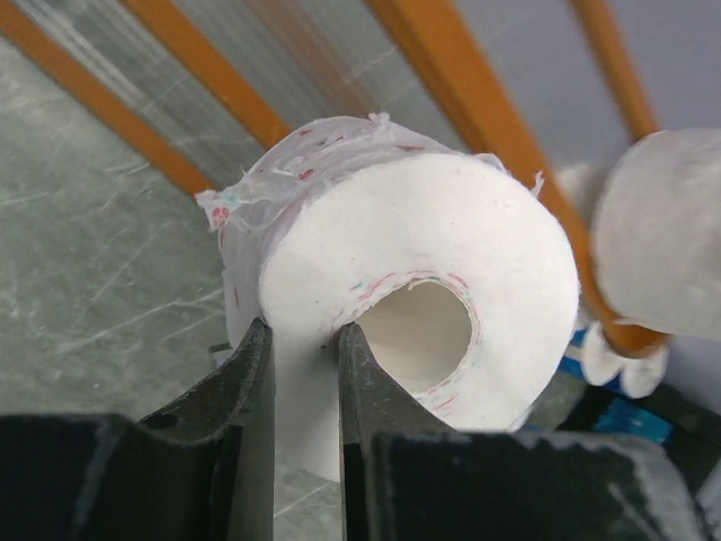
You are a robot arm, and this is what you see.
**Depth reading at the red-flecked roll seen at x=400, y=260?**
140 millimetres

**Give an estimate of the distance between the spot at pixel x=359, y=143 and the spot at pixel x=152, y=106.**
331 millimetres

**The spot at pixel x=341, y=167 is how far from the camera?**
138 millimetres

